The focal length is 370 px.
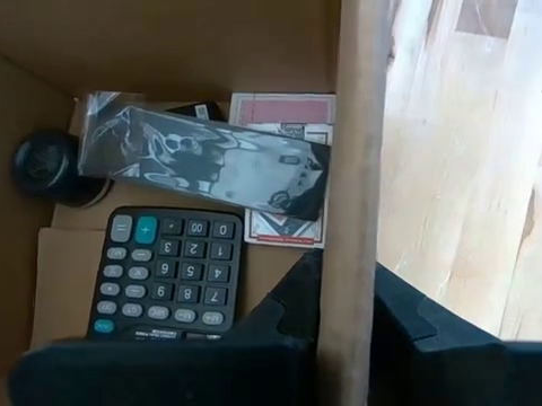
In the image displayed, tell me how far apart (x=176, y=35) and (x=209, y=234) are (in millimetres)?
118

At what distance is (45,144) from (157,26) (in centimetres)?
11.6

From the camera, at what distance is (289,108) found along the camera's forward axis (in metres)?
0.242

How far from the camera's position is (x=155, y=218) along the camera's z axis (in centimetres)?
24.5

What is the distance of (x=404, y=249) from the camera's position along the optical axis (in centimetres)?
29.2

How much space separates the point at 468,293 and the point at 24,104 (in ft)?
1.136

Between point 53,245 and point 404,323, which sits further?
point 53,245

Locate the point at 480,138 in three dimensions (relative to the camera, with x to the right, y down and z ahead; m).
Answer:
(0.171, -0.053, 0.289)

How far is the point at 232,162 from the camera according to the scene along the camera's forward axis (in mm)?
229

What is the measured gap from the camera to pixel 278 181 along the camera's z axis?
0.740 ft

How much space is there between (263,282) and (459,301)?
6.30 inches

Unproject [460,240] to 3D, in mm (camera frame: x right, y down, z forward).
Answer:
(151, 30, 283)

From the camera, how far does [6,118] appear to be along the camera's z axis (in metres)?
0.237

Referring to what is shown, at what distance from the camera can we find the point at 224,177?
0.229m

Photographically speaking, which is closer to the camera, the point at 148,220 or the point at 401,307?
the point at 401,307

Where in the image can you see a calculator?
[164, 274]

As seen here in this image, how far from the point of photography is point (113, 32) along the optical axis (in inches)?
7.86

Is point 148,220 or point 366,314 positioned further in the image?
point 148,220
